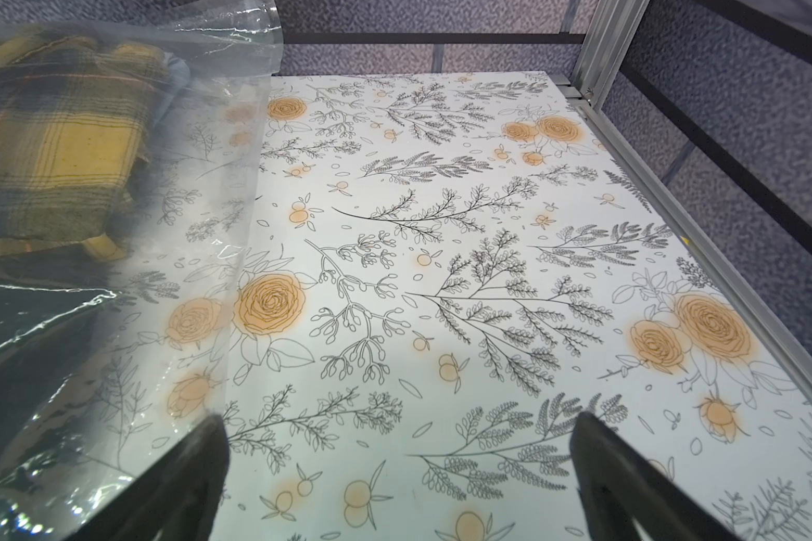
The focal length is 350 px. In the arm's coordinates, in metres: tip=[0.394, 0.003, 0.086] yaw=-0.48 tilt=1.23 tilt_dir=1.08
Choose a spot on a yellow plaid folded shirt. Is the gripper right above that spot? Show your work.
Yellow plaid folded shirt: at (25, 151)
Spot straight below the gripper: (391, 491)
Gap right in the image ≈ -0.215 m
Gap up in the image ≈ 0.141 m
Image right, in the arm's axes = (cos(yaw), sin(yaw)) = (cos(-0.48), sin(-0.48)) = (0.887, -0.462)
Image up, in the arm's axes = (-sin(yaw), cos(yaw)) = (0.462, 0.887)
Move = gap right × image right + gap up × image up = -0.215 × (0.887, -0.462) + 0.141 × (0.462, 0.887) = (-0.126, 0.224) m
Target = tip + move = (0.394, 0.003) + (-0.126, 0.224) = (0.268, 0.227) m
Length of the move = √((-0.126)² + 0.224²) = 0.257 m
Lined up (within 0.02 m)? 0.257 ≥ 0.02, so no
